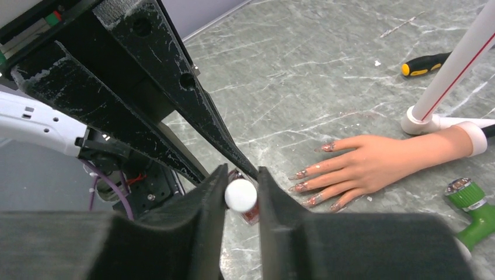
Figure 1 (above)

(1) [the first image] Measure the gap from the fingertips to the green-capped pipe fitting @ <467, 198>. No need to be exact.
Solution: 35 centimeters
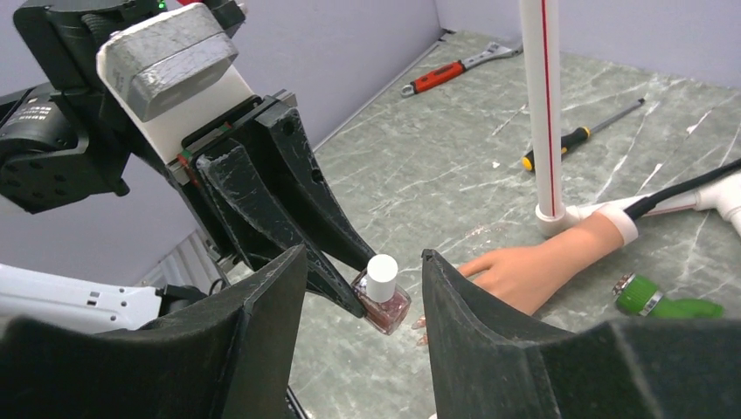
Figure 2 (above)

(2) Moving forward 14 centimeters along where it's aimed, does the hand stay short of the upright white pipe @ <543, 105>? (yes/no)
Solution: Yes
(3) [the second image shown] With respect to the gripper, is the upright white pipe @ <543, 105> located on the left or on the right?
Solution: Right
